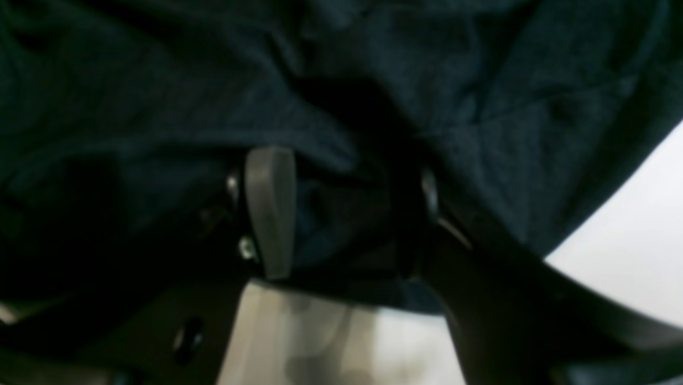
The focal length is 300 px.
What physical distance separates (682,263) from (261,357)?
162 mm

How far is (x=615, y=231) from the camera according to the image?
4.40 inches

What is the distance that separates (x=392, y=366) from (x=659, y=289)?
0.343ft

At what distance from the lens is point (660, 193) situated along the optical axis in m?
0.112

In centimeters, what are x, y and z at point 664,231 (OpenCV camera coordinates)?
(12.2, 1.5, 11.2)

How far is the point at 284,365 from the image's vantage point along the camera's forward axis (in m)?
0.111

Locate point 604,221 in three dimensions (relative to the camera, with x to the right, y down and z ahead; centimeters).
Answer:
(9.7, 1.1, 11.1)

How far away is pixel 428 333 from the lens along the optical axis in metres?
0.110

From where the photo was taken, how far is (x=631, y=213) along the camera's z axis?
0.367 ft

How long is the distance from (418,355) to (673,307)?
0.098m

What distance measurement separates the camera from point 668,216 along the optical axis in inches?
4.39

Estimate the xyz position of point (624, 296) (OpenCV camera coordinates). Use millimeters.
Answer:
(106, 39, 111)

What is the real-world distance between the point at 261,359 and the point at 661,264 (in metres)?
0.154

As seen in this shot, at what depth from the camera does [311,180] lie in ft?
0.342

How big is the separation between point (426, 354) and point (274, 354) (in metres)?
0.056

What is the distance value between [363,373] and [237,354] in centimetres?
4.7

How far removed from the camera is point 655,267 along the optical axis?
0.366 ft

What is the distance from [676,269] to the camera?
111 mm
